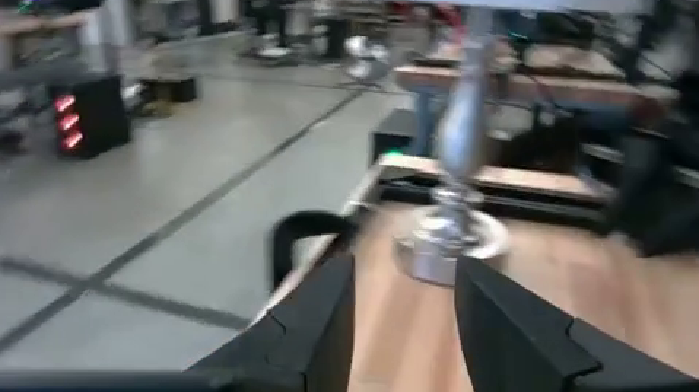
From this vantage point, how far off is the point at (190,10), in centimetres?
499.3 centimetres.
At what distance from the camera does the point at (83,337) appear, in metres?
1.600 metres.
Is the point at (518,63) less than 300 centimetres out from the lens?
Yes.
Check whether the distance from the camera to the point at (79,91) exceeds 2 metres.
Yes.
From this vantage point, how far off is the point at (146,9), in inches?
179.3 inches.
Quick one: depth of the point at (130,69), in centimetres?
433.8 centimetres.
